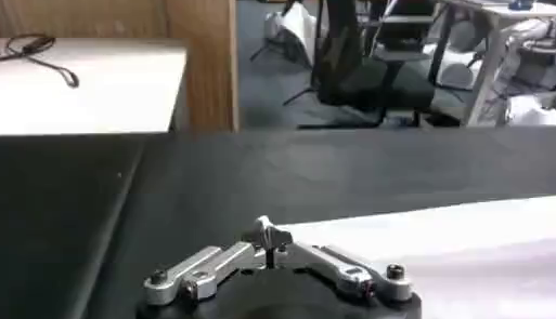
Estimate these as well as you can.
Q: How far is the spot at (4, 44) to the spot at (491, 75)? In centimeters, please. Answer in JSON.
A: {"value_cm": 195.7}
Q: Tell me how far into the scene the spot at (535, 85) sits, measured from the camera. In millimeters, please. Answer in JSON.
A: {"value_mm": 2959}
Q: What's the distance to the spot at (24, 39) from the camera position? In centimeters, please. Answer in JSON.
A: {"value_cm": 98.2}
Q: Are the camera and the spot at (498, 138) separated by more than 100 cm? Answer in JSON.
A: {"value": false}
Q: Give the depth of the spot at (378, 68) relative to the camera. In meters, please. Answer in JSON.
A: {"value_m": 1.581}
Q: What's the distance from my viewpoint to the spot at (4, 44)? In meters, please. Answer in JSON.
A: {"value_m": 0.935}
